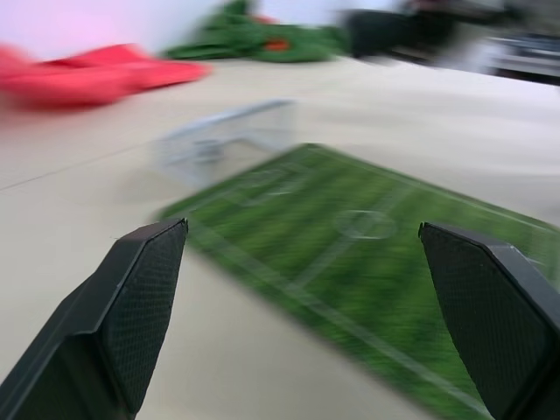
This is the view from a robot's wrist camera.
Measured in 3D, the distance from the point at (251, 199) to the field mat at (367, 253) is 0.098 m.
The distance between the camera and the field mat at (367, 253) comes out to 0.217 m.
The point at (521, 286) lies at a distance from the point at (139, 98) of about 0.528 m.
